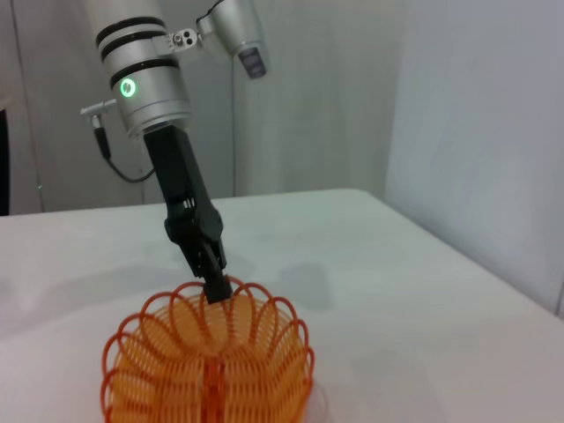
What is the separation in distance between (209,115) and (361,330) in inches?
65.72

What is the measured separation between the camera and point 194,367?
41.7 centimetres

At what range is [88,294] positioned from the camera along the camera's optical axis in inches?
21.36

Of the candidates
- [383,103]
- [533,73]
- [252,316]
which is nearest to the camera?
[252,316]

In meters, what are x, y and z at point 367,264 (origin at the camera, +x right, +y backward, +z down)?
(0.095, -0.641, 0.062)

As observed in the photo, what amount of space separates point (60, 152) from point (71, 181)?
109mm

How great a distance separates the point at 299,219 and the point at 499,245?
26.5 centimetres

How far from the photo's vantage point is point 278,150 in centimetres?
157.7

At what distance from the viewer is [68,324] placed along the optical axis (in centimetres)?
49.4

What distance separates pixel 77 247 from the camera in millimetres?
638

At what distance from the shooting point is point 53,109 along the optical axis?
5.782ft

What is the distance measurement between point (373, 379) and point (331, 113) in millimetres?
832

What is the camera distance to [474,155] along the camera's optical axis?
2.245 ft

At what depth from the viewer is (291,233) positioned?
0.712 metres

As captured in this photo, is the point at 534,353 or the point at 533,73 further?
the point at 533,73

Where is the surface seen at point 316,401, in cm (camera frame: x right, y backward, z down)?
(2.3, -42.0, 14.8)

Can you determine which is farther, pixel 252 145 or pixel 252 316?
pixel 252 145
